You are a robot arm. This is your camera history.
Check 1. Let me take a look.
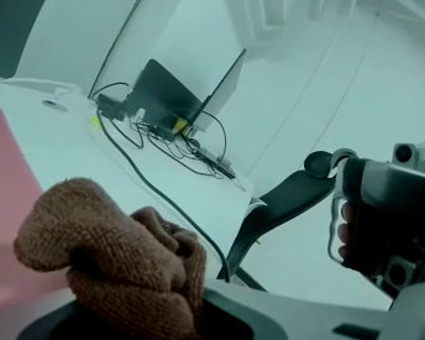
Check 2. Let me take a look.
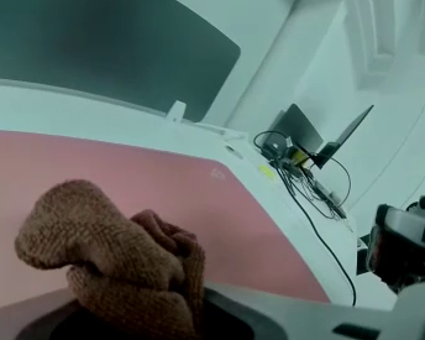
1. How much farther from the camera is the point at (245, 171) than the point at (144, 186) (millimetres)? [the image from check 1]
about 1353 mm
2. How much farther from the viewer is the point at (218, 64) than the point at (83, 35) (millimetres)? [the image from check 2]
about 224 mm
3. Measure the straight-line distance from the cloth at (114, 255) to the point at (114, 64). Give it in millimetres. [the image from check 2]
about 385 mm
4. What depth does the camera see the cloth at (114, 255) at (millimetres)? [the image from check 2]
about 53 mm
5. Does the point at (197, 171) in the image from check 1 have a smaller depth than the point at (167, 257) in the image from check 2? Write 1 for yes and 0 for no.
0
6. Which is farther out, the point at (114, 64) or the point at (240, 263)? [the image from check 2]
the point at (114, 64)
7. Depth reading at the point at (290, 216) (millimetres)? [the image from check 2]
about 439 mm
